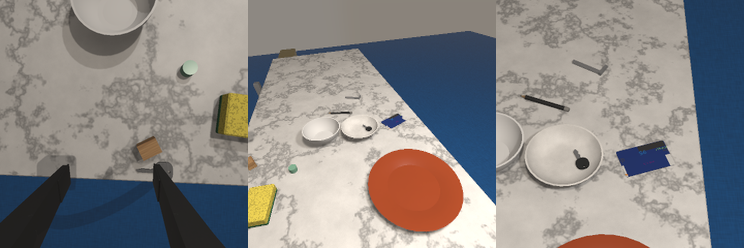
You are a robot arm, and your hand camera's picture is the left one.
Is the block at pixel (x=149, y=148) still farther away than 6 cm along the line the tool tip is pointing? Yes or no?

Yes.

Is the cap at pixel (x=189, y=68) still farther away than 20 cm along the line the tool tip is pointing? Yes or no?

No.

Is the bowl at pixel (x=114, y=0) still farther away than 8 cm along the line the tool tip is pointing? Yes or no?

Yes.

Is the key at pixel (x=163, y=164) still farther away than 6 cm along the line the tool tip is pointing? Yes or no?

Yes.

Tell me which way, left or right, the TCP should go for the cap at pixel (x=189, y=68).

right

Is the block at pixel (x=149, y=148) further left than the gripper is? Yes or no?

No.

